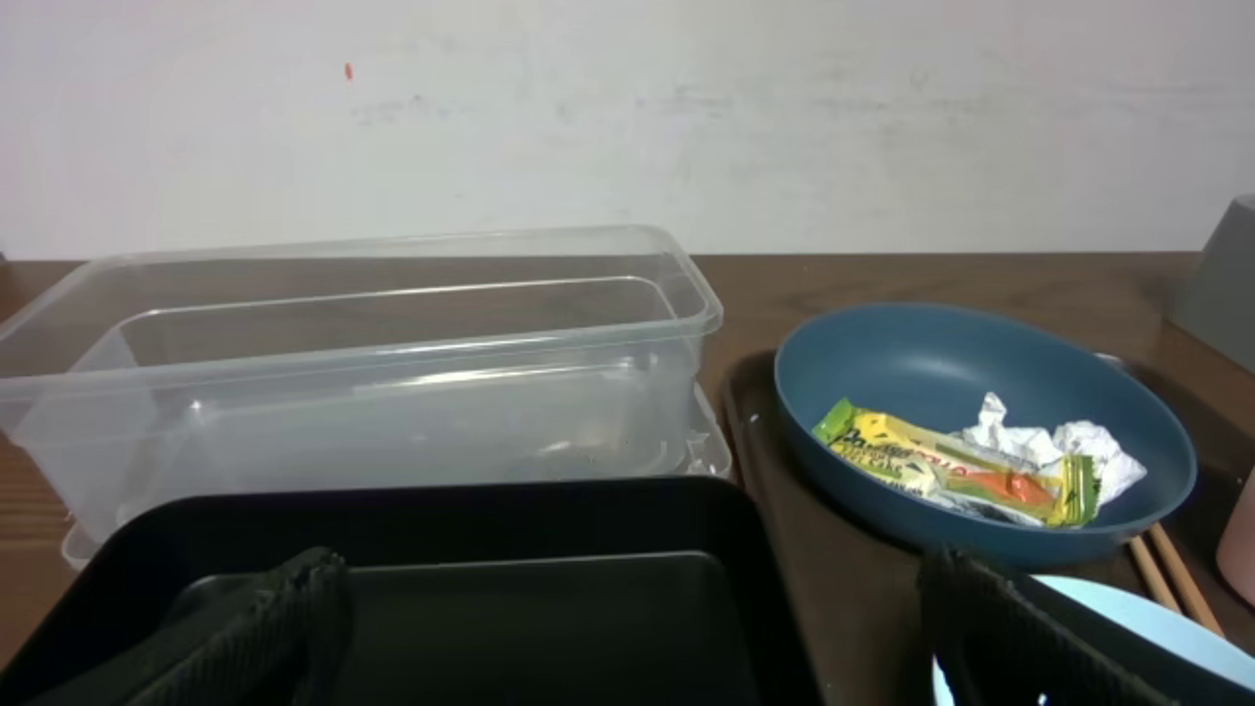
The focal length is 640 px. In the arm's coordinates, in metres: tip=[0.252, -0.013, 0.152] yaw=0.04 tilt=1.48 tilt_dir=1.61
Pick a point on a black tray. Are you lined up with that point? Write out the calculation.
Black tray: at (555, 591)
Spot straight below the gripper: below the image
Error right in the image ≈ -0.028 m
Error up in the image ≈ 0.125 m
Image right, in the arm's axes = (cos(yaw), sin(yaw)) = (cos(0.04), sin(0.04)) = (0.999, 0.040)
Image up, in the arm's axes = (-sin(yaw), cos(yaw)) = (-0.040, 0.999)
Move = error right * image right + error up * image up = -0.028 * (0.999, 0.040) + 0.125 * (-0.040, 0.999) = (-0.033, 0.124) m
Target = tip + move = (0.252, -0.013) + (-0.033, 0.124) = (0.219, 0.111) m
Distance to move = sqrt((-0.033)^2 + 0.124^2) = 0.128 m
Lined up (within 0.02 m)? 0.128 >= 0.02, so no
